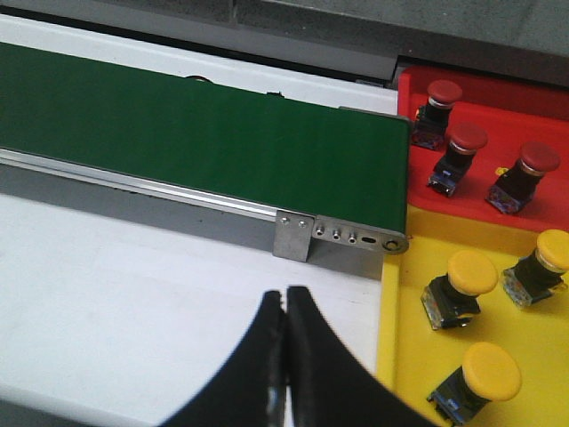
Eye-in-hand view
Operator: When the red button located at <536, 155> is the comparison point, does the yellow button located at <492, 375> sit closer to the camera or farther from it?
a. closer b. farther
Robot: a
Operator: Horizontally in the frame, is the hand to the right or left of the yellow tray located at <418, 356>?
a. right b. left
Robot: b
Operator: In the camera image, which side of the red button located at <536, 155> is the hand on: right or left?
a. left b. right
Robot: a
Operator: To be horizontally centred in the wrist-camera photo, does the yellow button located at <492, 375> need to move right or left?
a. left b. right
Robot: a
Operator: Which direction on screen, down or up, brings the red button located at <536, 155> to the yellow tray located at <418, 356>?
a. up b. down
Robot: b
